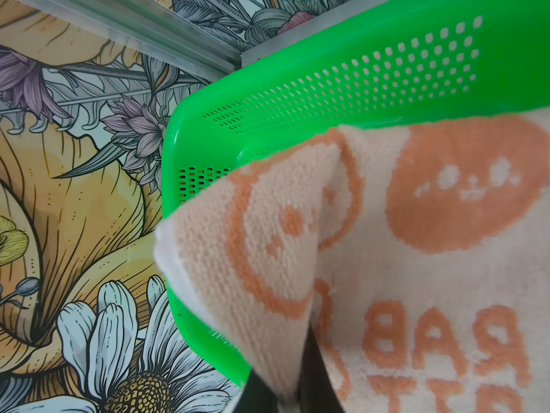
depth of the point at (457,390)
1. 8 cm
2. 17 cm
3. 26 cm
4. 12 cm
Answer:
1
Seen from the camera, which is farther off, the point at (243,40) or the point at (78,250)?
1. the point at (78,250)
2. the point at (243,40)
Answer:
2
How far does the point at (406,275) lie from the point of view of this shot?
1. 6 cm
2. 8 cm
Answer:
2
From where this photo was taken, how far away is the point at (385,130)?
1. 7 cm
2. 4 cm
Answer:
1
